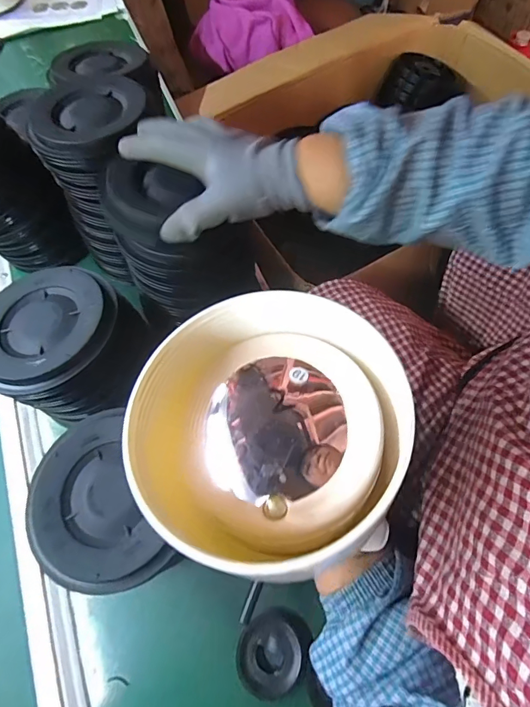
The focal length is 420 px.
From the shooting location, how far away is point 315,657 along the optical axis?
1.081ft

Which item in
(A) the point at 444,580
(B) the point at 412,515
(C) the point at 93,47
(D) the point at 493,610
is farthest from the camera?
(C) the point at 93,47

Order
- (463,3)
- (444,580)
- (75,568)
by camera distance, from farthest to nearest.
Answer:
(463,3) > (75,568) > (444,580)

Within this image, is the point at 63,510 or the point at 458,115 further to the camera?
the point at 63,510

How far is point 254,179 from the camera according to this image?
0.310m

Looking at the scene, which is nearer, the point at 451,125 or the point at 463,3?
the point at 451,125

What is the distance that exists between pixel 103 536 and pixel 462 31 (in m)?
1.036

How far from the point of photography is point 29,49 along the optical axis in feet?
2.452

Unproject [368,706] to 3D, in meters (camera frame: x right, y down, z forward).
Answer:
(0.067, 0.220, 0.301)

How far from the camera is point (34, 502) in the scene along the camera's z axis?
1.166ft

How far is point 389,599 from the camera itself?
1.055 ft

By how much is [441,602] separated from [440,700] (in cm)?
7.4

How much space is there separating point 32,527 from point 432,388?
368 mm

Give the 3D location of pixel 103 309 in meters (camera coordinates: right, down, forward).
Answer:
(-0.155, -0.048, 0.406)

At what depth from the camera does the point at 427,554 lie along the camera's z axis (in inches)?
11.75

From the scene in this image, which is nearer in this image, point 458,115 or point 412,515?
point 458,115

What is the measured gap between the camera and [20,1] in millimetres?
784

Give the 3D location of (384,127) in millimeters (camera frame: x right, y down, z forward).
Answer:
(88, -167, 281)

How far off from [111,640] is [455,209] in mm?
478

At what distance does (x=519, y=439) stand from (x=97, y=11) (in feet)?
3.395

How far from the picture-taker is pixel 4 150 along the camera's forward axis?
48.0 centimetres

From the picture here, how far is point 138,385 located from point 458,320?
0.484 meters

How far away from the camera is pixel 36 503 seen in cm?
35.6
